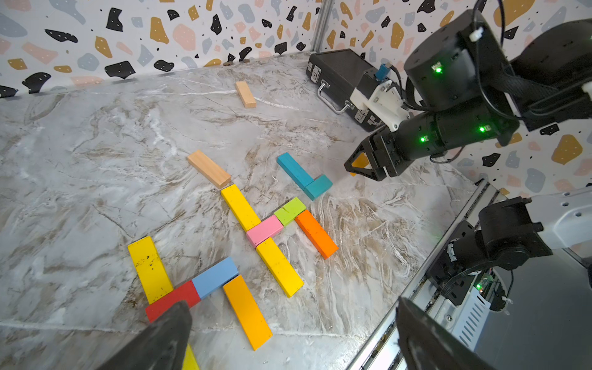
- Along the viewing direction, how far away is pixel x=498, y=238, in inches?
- approx. 12.9 in
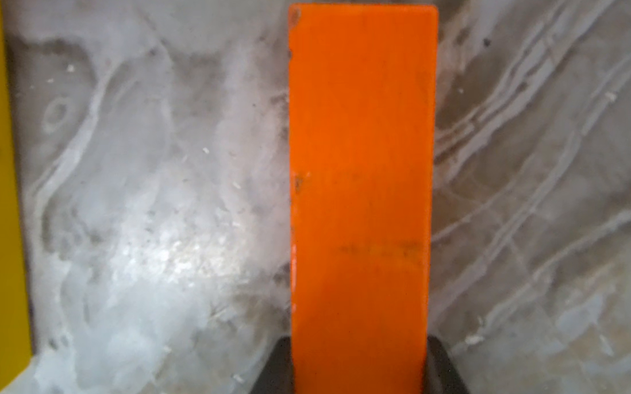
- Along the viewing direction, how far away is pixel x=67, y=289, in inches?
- approx. 4.2 in
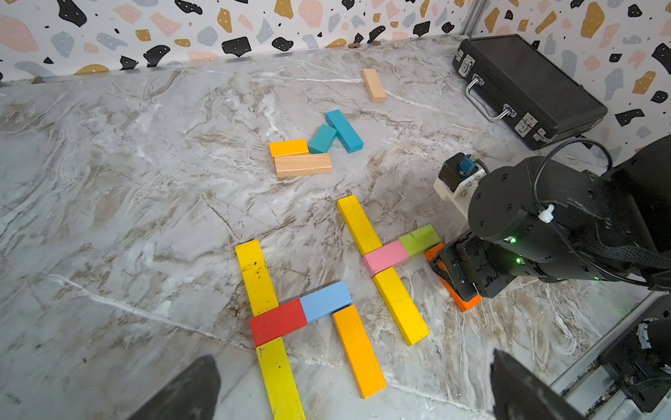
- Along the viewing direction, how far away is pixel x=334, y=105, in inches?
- approx. 21.6 in
